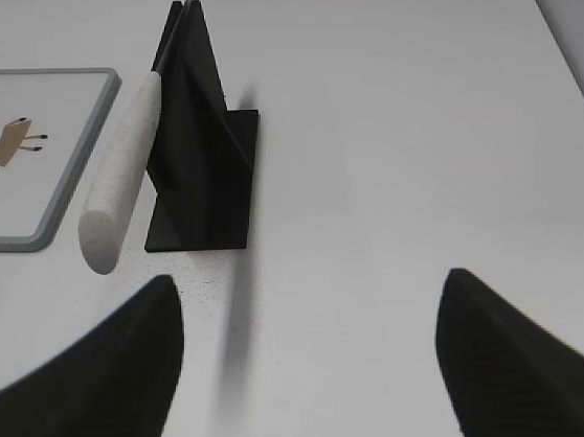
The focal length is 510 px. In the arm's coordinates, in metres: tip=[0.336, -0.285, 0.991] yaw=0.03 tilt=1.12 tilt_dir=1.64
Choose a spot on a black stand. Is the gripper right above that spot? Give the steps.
Black stand: at (202, 157)
Where the gripper would land: below the image
Offset right in the image ≈ -0.091 m
Offset up in the image ≈ 0.219 m
Image right, in the arm's axes = (cos(yaw), sin(yaw)) = (cos(0.03), sin(0.03)) = (1.000, 0.030)
Image up, in the arm's axes = (-sin(yaw), cos(yaw)) = (-0.030, 1.000)
Move = offset right * image right + offset up * image up = -0.091 * (1.000, 0.030) + 0.219 * (-0.030, 1.000) = (-0.098, 0.216) m
Goal = tip + move = (0.336, -0.285) + (-0.098, 0.216) = (0.238, -0.069) m
Length of the move = sqrt((-0.098)^2 + 0.216^2) = 0.237 m
Lined up (within 0.02 m)? 0.237 >= 0.02, so no
